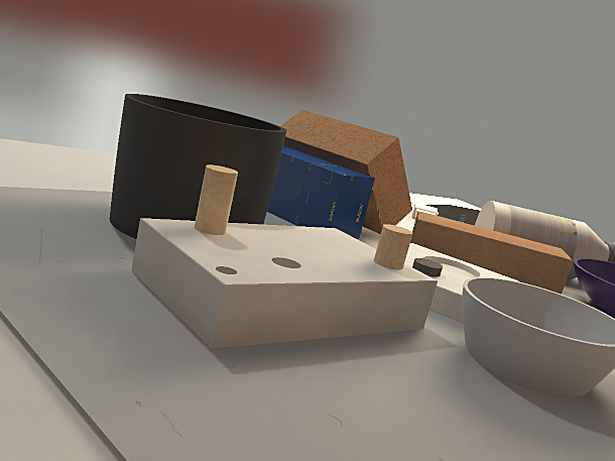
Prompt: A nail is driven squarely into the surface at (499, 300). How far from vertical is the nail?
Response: Around 73°.

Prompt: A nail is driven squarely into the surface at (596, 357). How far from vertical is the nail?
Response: Around 76°.

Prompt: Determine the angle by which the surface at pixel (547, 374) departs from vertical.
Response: Around 22°.

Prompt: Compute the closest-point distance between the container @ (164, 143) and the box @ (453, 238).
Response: Around 13.6 centimeters.

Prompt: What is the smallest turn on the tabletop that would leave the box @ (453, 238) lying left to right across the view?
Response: Around 11°.

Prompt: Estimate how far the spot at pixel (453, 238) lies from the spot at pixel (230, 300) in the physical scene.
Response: Around 29.1 centimeters.

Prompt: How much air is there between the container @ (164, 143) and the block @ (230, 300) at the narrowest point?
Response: Around 2.4 centimeters.

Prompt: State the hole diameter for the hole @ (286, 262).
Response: Around 1.6 centimeters.

